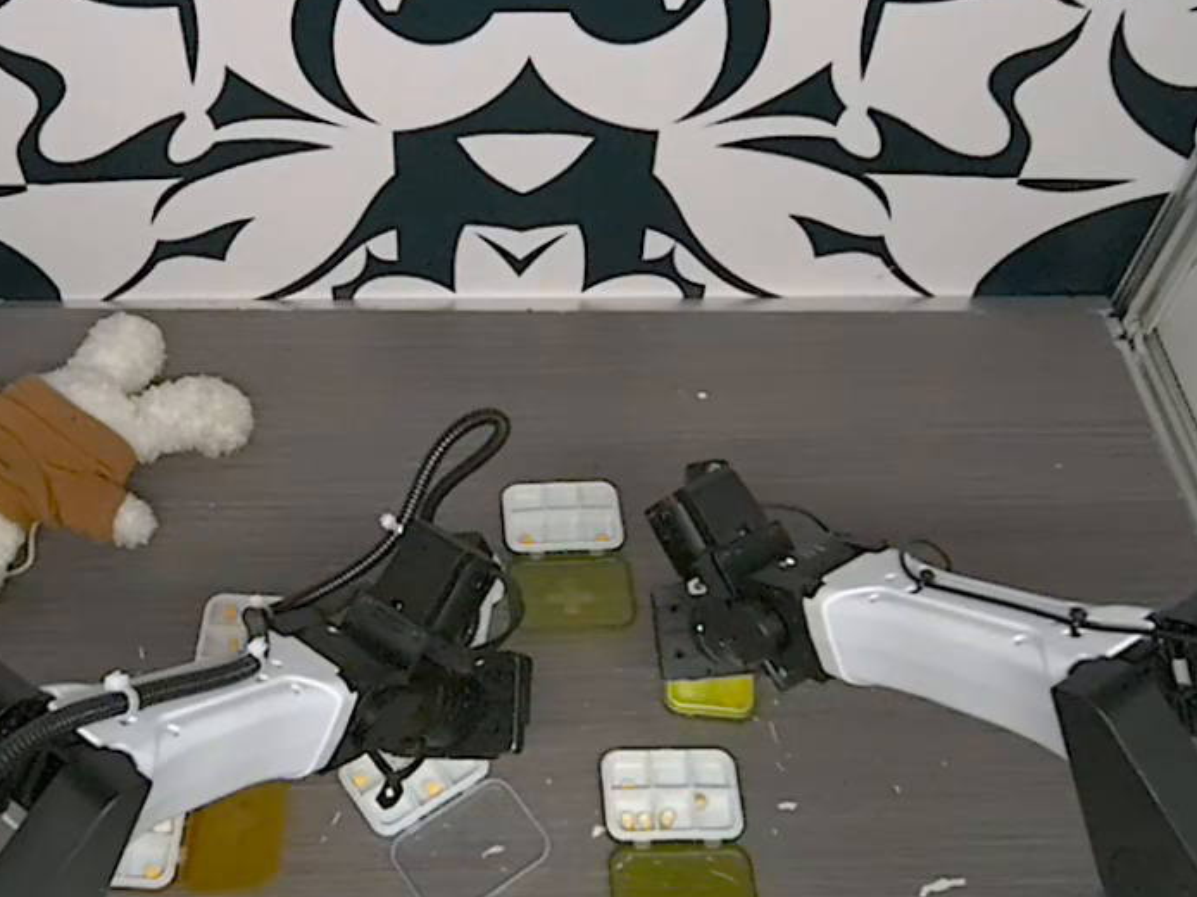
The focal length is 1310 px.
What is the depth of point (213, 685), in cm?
58.7
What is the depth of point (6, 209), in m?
1.19
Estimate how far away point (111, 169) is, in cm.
114.0
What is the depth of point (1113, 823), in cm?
52.0
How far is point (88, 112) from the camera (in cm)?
111.7
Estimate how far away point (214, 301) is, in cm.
125.7
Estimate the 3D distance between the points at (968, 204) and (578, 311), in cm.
36.8
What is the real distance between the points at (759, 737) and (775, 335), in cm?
44.4
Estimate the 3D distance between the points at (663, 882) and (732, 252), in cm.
60.5
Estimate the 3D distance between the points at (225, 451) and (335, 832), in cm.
35.1
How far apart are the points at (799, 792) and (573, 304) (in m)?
0.53
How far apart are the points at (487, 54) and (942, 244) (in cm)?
48.3
